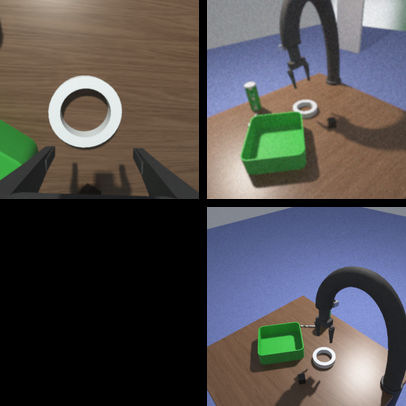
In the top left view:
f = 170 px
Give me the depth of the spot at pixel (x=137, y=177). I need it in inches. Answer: roughly 12.7 inches
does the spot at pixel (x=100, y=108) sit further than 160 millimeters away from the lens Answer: yes
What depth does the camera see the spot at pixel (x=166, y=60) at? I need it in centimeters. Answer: roughly 28.4 centimeters
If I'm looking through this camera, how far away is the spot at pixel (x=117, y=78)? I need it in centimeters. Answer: roughly 27.8 centimeters
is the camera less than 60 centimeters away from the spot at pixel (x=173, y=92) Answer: yes
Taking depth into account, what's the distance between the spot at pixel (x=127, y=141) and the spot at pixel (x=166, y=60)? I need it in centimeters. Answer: roughly 14.8 centimeters
